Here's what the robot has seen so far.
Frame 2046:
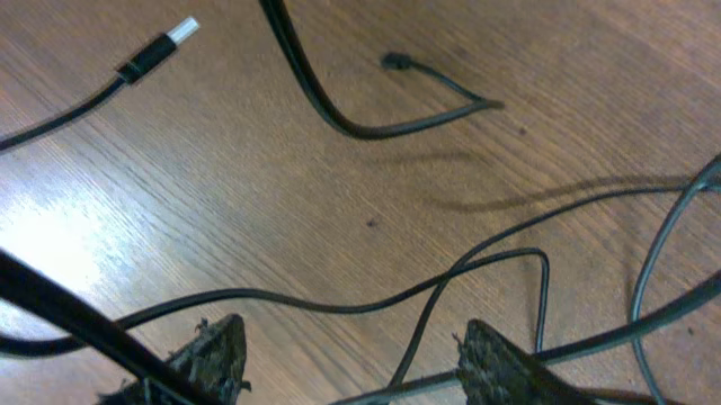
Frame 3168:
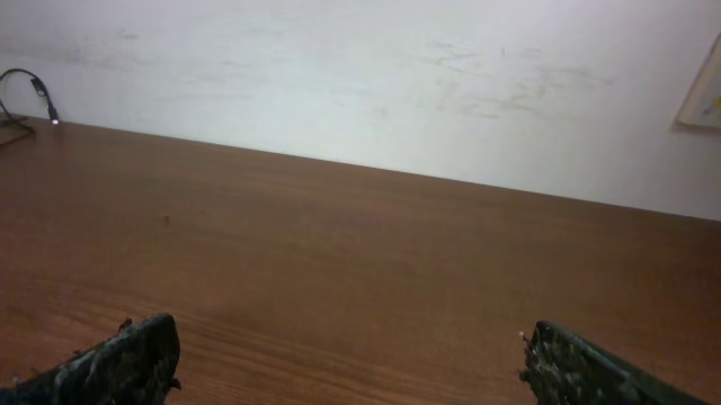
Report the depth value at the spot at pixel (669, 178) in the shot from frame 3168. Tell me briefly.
Roughly 0.546 m from the viewpoint.

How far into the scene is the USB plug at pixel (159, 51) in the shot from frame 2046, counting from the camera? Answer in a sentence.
The camera is 0.255 m from the USB plug at pixel (159, 51) in the shot from frame 2046.

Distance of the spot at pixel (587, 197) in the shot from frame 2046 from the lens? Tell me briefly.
Somewhere near 0.204 m.

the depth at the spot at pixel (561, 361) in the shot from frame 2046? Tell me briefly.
0.203 m.

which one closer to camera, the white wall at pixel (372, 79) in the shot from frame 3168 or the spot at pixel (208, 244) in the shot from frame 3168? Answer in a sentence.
It's the spot at pixel (208, 244) in the shot from frame 3168.

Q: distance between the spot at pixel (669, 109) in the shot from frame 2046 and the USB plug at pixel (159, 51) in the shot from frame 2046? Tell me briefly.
Close to 0.321 m.

